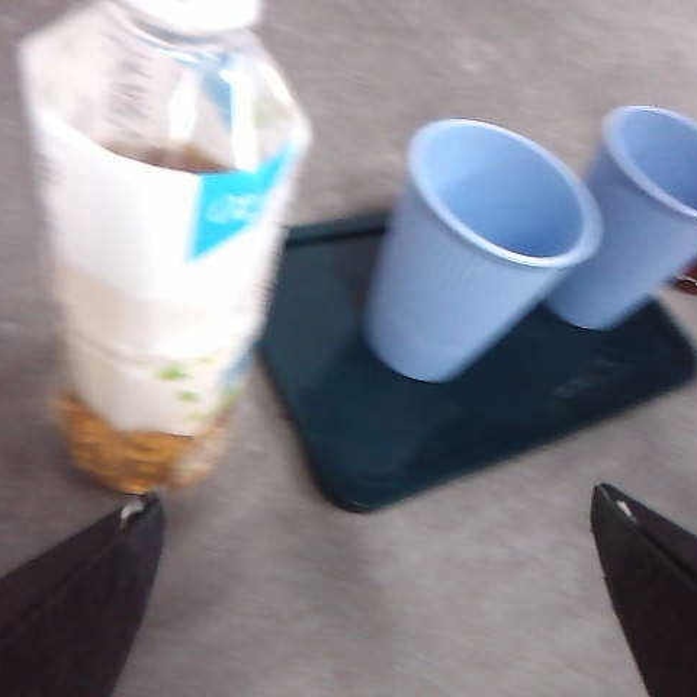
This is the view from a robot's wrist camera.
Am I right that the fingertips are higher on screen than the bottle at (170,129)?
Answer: no
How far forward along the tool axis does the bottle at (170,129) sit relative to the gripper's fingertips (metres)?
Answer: 0.04 metres
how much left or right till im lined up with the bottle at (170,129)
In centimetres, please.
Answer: 5 centimetres left
